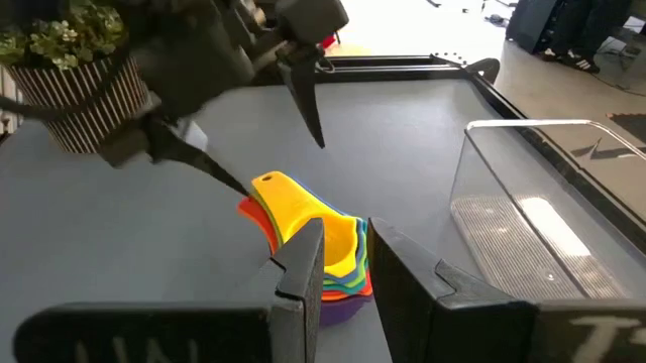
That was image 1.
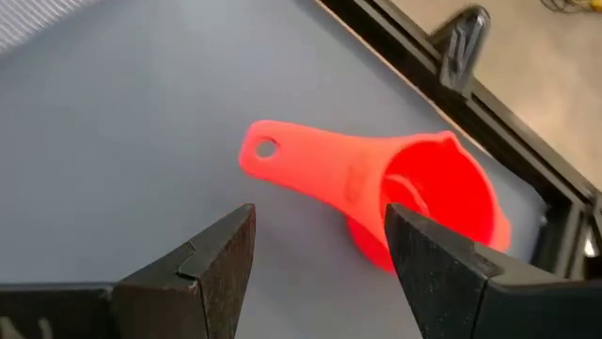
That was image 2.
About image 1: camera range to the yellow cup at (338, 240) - 253 mm
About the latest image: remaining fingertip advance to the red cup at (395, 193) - 79 mm
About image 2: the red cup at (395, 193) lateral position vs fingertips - Right by 50 mm
